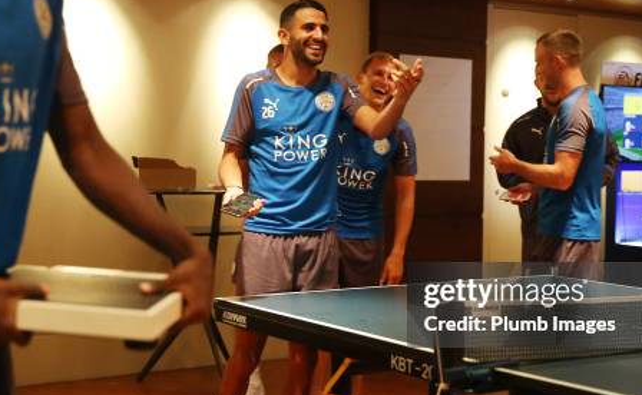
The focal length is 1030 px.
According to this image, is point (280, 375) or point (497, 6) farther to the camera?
point (497, 6)

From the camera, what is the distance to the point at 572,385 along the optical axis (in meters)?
2.22

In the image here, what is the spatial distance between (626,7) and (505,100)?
137 centimetres

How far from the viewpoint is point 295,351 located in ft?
12.9

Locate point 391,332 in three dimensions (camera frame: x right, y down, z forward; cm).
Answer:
(20, 38, 290)

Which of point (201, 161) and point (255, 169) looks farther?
point (201, 161)

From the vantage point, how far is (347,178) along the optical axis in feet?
16.2

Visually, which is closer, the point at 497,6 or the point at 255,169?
the point at 255,169

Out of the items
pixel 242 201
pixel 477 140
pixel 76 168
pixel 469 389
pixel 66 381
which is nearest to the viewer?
pixel 76 168

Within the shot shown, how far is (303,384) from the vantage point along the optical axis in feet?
12.9

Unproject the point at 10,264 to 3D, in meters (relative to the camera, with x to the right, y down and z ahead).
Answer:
(-0.42, 0.09, 1.40)

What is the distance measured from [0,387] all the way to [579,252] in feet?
11.6

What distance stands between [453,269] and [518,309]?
1070 millimetres

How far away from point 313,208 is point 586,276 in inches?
48.1

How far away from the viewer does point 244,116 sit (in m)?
4.21

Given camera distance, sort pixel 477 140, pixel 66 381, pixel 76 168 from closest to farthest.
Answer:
pixel 76 168 → pixel 66 381 → pixel 477 140

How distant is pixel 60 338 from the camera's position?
6.19m

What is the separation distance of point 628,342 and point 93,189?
165 cm

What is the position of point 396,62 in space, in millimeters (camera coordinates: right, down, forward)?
(371, -668, 5111)

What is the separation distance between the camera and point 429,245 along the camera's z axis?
291 inches

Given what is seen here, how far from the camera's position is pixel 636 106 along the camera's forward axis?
8153mm

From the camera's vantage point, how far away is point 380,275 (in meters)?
5.12

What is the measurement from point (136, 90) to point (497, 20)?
120 inches
